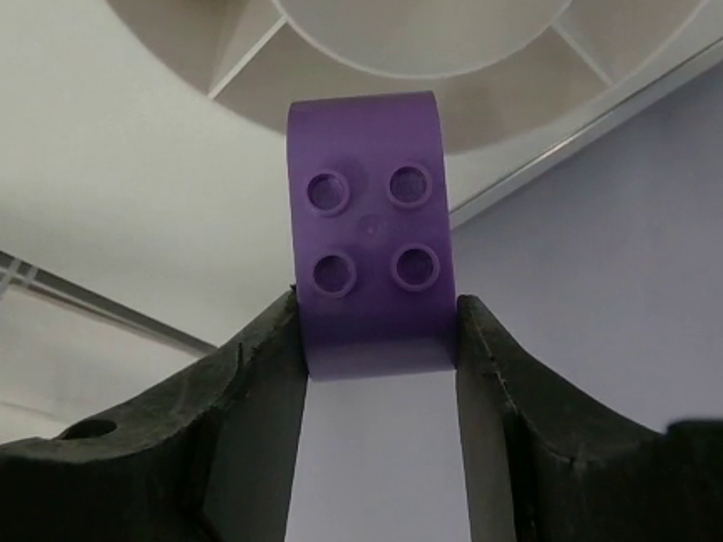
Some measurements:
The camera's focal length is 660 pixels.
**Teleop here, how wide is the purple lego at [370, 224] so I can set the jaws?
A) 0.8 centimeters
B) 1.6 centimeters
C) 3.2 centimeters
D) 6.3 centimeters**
C

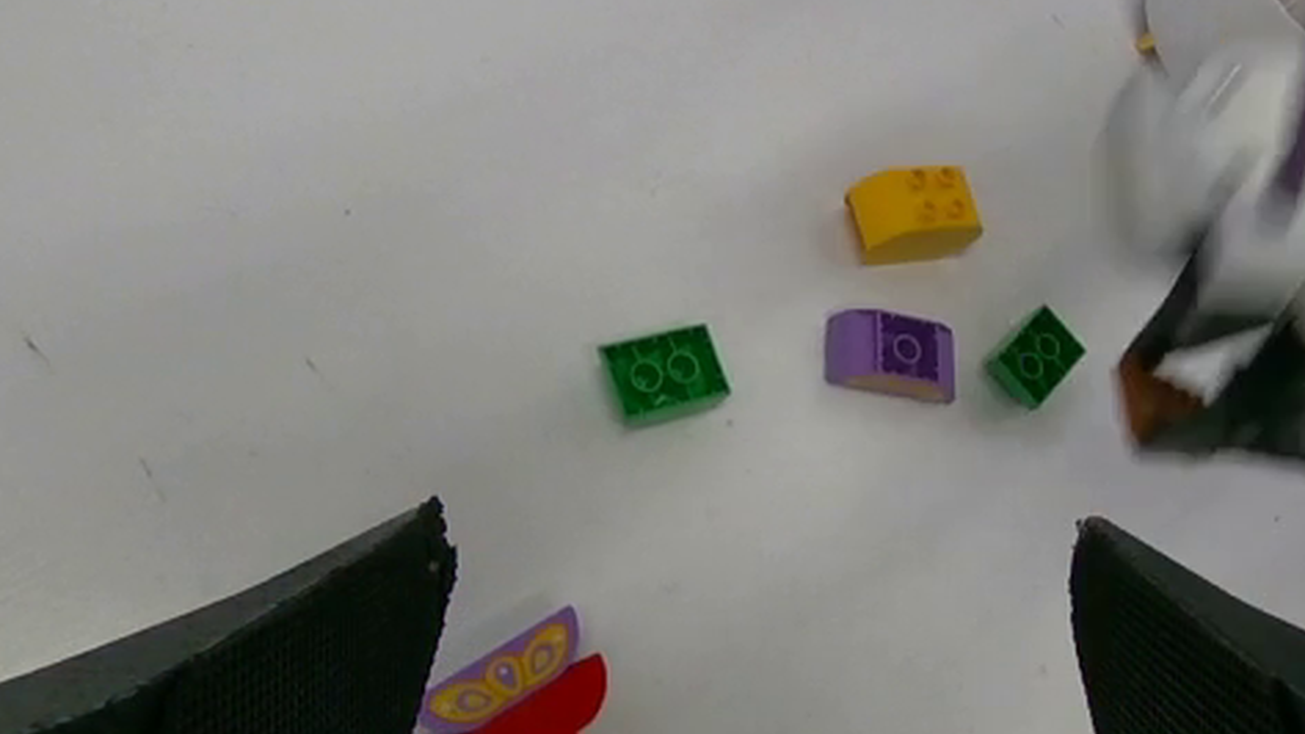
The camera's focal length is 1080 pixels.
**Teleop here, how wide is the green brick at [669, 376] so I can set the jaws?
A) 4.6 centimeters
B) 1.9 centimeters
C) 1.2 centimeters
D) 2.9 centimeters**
A

